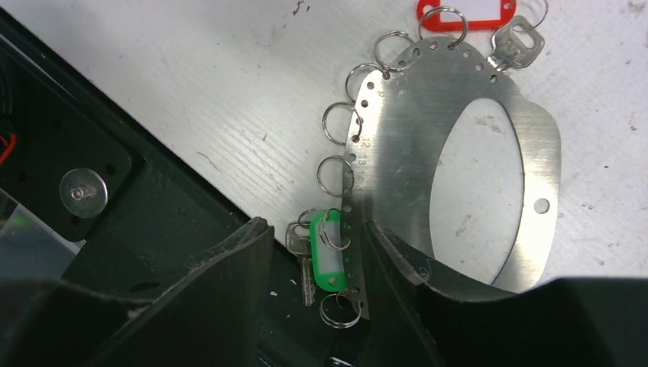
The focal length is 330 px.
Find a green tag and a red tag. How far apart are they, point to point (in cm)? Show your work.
Green tag: pixel (327, 258), depth ≈ 19.4 cm
Red tag: pixel (491, 21), depth ≈ 16.9 cm
Gap across the image ≈ 15.3 cm
Depth gap = 19.4 − 16.9 = 2.5 cm
Straight-line distance = √(gap across the image² + depth gap²) = √(15.3² + 2.5²) = 15.5 cm
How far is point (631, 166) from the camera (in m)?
0.175
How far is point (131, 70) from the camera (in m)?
0.190
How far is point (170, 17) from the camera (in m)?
0.184
